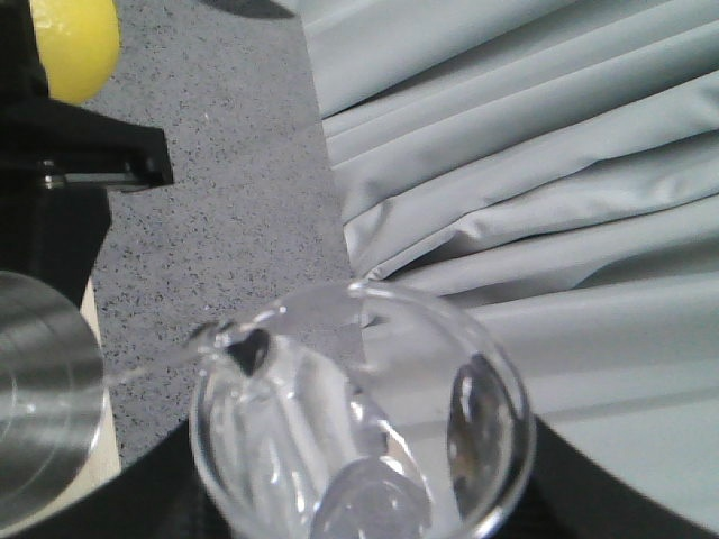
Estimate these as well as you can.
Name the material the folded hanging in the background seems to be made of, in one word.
Fabric
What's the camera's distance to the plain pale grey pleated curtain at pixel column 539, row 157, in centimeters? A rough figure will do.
The camera is 49 cm from the plain pale grey pleated curtain at pixel column 539, row 157.
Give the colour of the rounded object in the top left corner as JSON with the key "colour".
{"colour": "yellow"}
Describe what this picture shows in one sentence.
A tilted close-up view shows a clear, rounded vessel and a shiny metallic object near dark gripper parts, with a speckled grey surface and pale folded cloth behind them.
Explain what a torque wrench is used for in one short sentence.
It tightens a nut or bolt to a specific torque.
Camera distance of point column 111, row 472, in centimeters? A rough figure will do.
26 cm from the camera.
